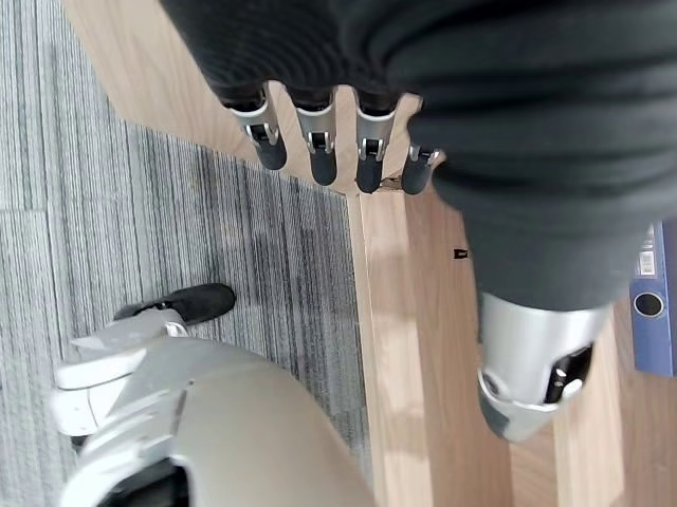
From the viewpoint of this photo, the point at (339,489) is 11.7cm away.
In terms of distance to the camera, between the point at (457,37) and the point at (259,193) the larger belongs to the point at (259,193).
The point at (43,355) is farther from the camera than the point at (311,432) by 36.7cm.
The distance from the camera to the point at (255,325) is 62.9cm.
The z-distance from the camera to the point at (233,292) is 61.3cm.
The vector from the point at (311,432) to the point at (43,355) has a length of 58.2cm.
